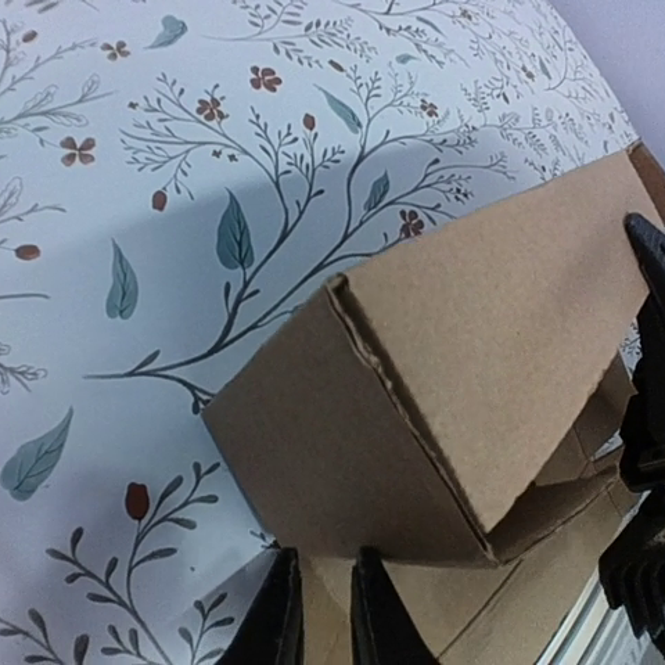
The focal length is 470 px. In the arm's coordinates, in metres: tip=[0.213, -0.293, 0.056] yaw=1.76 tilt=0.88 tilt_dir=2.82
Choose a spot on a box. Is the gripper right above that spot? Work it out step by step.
Box: at (394, 423)
Where the gripper would land: (238, 535)
Gap right in the image: about -0.006 m, ignoring height (the point only appears right of the landing spot because of the viewpoint)
Gap up in the image: about 0.030 m
Image right, in the arm's axes = (cos(yaw), sin(yaw)) = (cos(1.76), sin(1.76)) = (-0.188, 0.982)
Image up, in the arm's axes = (-sin(yaw), cos(yaw)) = (-0.982, -0.188)
Move = gap right * image right + gap up * image up = -0.006 * (-0.188, 0.982) + 0.030 * (-0.982, -0.188) = (-0.028, -0.012) m
New position = tip + move = (0.213, -0.293) + (-0.028, -0.012) = (0.185, -0.305) m
Length of the move = sqrt((-0.028)^2 + (-0.012)^2) = 0.030 m
Lined up (within 0.02 m)? 0.030 >= 0.02, so no
